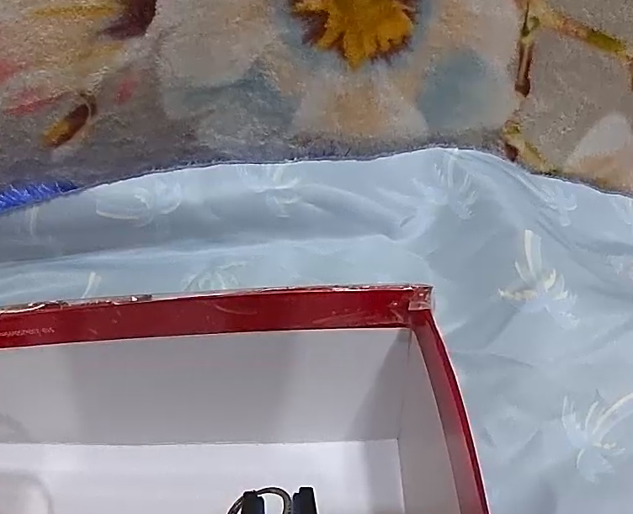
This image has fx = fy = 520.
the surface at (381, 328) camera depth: 8 in
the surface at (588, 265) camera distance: 11 in
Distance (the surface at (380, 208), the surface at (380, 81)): 3 in
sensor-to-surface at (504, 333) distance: 10 in
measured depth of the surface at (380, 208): 12 in
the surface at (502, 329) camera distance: 10 in
